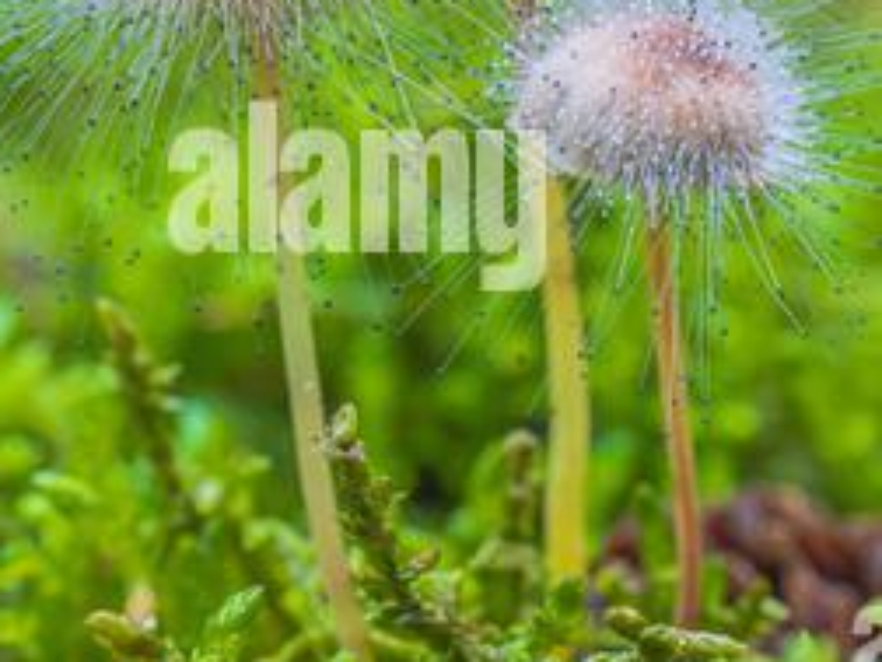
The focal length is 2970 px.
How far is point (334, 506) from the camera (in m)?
0.114
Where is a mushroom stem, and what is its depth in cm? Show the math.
Position in the image: (677, 425)
Endpoints: (659, 225), (694, 625)
Span in pixels = sqrt((694 - 659)^2 + (625 - 225)^2) = 402 px
Real span ≈ 1.6 cm
Depth = focal length * real span / span in pixels = 2970 * 1.6 / 402 = 11.8 cm
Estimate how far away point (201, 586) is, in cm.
13.0
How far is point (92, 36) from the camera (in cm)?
11.4
